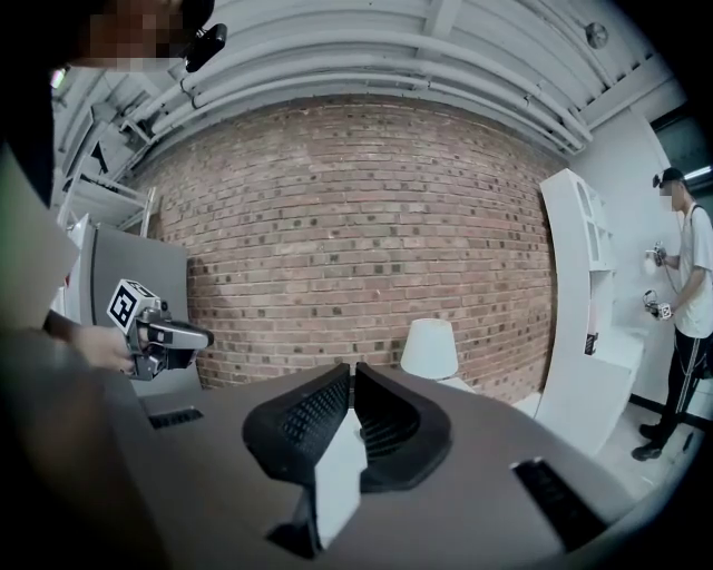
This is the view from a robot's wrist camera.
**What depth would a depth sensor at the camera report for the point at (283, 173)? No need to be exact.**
About 77 centimeters.

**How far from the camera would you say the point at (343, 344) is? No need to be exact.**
About 76 centimeters.

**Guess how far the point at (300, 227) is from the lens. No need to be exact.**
About 76 centimeters.

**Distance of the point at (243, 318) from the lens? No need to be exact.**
About 75 centimeters.

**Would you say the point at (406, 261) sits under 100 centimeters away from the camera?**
Yes.

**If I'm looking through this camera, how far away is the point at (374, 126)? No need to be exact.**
About 79 centimeters.

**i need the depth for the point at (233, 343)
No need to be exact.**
About 74 centimeters.

